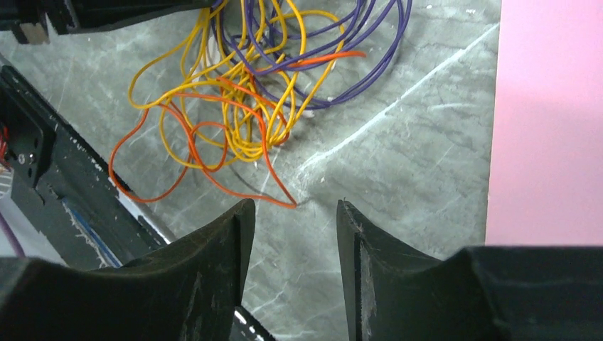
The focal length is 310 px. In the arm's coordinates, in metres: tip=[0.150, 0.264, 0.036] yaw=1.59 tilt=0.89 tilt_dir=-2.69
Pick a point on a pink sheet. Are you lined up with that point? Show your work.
Pink sheet: pixel (545, 195)
Going straight down, the gripper lands at: (319, 198)
Gap right in the picture: about 0.102 m
Gap up in the picture: about 0.010 m
Picture right, in the arm's axes = (cos(yaw), sin(yaw)) = (cos(1.59), sin(1.59)) = (-0.019, 1.000)
Picture up, in the arm's axes = (-sin(yaw), cos(yaw)) = (-1.000, -0.019)
Move = gap right * picture right + gap up * picture up = 0.102 * (-0.019, 1.000) + 0.010 * (-1.000, -0.019) = (-0.012, 0.102) m
New position = tip + move = (0.150, 0.264) + (-0.012, 0.102) = (0.138, 0.366) m
Length of the move = sqrt((-0.012)^2 + 0.102^2) = 0.103 m
Lined up (within 0.02 m)? 0.103 >= 0.02, so no
